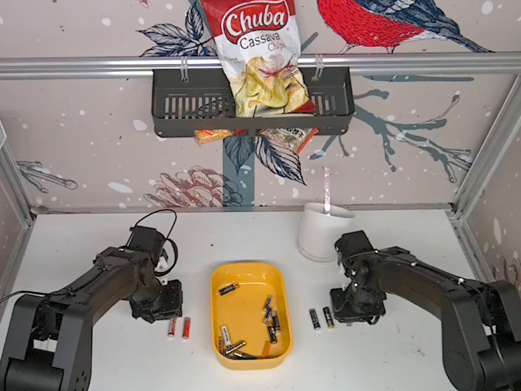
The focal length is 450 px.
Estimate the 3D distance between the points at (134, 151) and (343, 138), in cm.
52.6
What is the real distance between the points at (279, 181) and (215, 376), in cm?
56.5
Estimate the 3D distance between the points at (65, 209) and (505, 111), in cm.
112.7
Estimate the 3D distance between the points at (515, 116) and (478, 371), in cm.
76.3
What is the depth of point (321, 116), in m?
0.958
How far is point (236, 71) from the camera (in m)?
0.888
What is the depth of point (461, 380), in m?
0.562
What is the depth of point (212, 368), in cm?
93.9
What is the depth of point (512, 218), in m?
1.074
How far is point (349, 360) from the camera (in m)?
0.959
